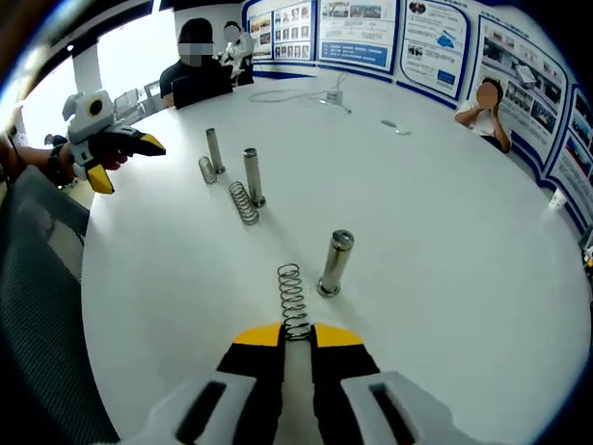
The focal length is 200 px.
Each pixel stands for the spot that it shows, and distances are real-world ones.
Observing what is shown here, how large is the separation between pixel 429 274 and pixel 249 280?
0.483ft

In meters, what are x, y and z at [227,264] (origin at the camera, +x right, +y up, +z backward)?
(-0.054, -0.032, -0.150)

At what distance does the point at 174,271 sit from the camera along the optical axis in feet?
0.47

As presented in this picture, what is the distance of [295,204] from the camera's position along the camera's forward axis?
0.20 metres

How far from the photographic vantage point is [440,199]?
0.687 feet

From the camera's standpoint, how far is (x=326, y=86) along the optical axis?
2.242 ft

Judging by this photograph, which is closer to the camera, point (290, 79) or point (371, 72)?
point (290, 79)

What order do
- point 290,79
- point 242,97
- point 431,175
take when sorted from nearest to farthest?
point 431,175 → point 242,97 → point 290,79

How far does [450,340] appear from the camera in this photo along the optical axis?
0.10 meters

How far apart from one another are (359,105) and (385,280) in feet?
1.69

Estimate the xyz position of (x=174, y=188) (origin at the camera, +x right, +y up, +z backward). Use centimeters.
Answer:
(-15.2, 4.4, -21.8)

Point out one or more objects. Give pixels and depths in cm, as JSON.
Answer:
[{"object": "held spring", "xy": [291, 294], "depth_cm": 13.5}, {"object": "desk", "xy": [450, 280], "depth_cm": 13.6}]

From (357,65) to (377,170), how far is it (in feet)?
8.13

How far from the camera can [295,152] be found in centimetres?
26.7

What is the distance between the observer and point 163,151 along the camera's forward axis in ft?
0.69

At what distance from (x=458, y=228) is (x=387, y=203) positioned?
95mm

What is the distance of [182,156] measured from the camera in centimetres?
27.5

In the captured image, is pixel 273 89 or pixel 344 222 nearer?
pixel 344 222
